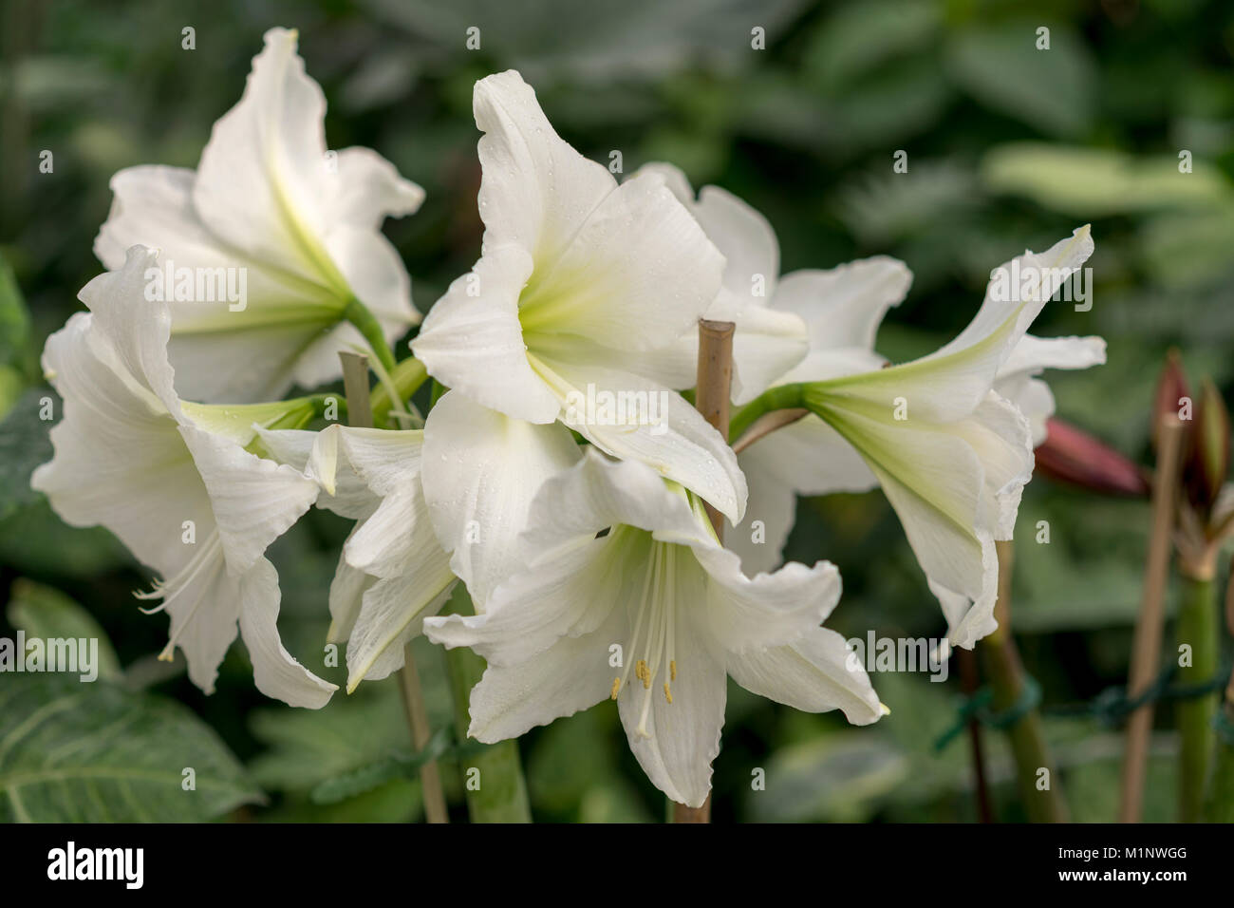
Can the hand, opened 1 inch, get around the bamboo stake seen at (717, 419)? Return a boolean.
Answer:
true
Estimate depth: the green stem seen at (1031, 720).
Answer:
Close to 33.5 inches.
Before I do anything, I need to know how wide the green stem seen at (1031, 720) is.
Answer:
0.9 inches wide.
